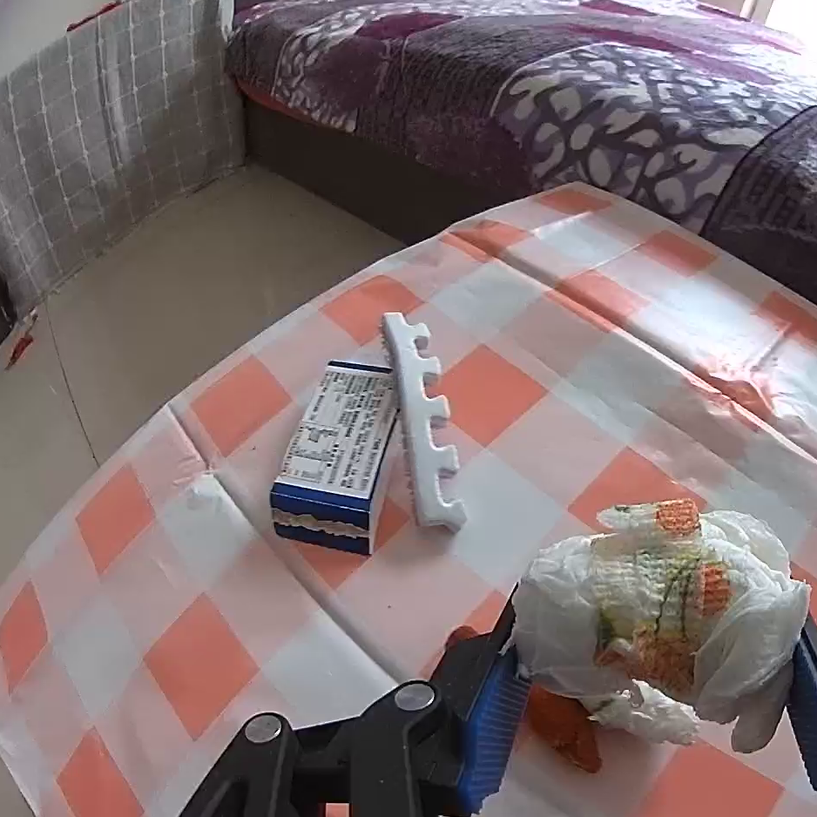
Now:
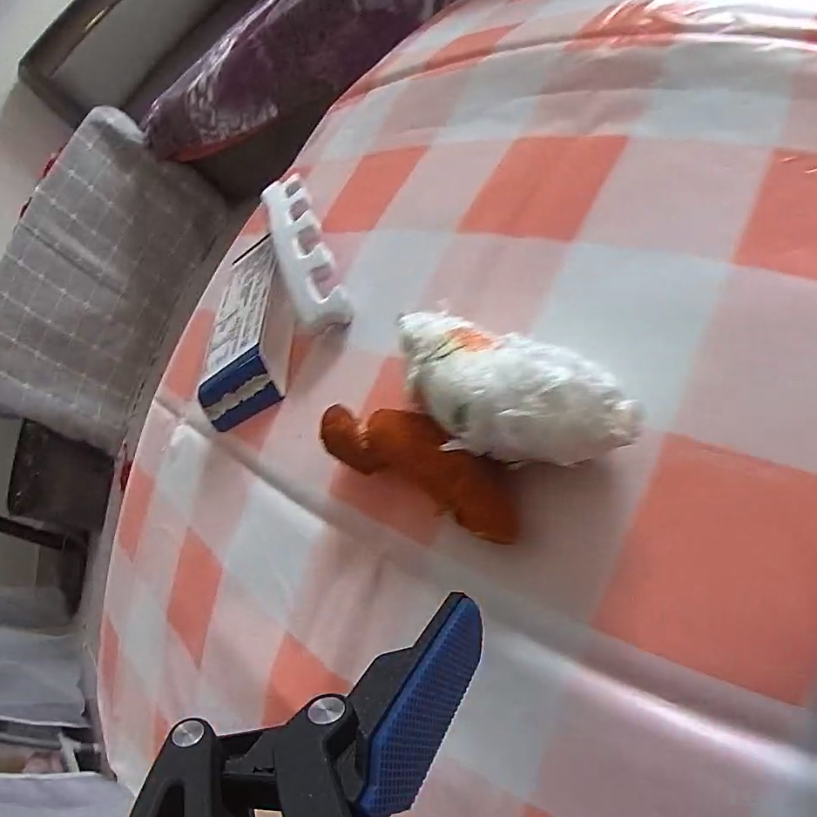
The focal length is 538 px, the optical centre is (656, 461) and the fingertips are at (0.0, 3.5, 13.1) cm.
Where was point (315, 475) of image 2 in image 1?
[409, 654]
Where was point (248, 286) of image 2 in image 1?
[352, 414]
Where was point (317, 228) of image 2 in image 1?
[445, 417]
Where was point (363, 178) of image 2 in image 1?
[479, 371]
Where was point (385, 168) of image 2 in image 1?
[503, 380]
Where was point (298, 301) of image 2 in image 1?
[423, 493]
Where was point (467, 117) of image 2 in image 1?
[588, 387]
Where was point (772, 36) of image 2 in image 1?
out of view
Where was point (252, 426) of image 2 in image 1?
[322, 557]
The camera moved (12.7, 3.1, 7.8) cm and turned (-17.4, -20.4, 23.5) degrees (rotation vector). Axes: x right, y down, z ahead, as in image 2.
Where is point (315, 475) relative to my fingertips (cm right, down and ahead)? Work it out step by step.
In image 1: (409, 654)
Lens distortion: too large to triangulate
Estimated depth ≈ 17.3 cm
Right of the camera ≈ -12.8 cm
Down from the camera ≈ 0.5 cm
From the fingertips = (right, down, depth) - fingertips = (-12.8, 0.5, 17.3) - (0.0, 3.5, 13.1) = (-12.8, -3.0, 4.2) cm
Between the fingers? no
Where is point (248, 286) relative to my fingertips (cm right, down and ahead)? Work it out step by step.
In image 1: (352, 414)
Lens distortion: too large to triangulate
Estimated depth ≈ 20.2 cm
Right of the camera ≈ -20.5 cm
Down from the camera ≈ -8.8 cm
From the fingertips = (right, down, depth) - fingertips = (-20.5, -8.8, 20.2) - (0.0, 3.5, 13.1) = (-20.5, -12.3, 7.1) cm
Between the fingers? no
